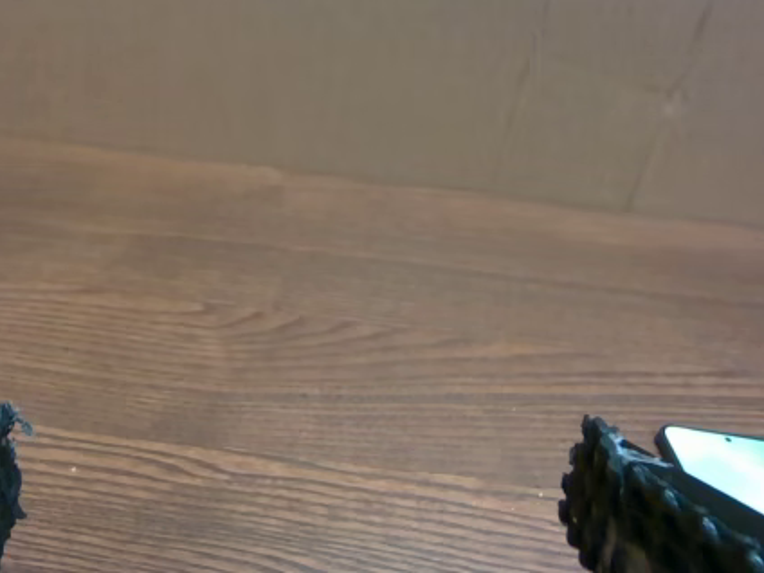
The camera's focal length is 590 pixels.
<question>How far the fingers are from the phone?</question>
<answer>34.1 centimeters</answer>
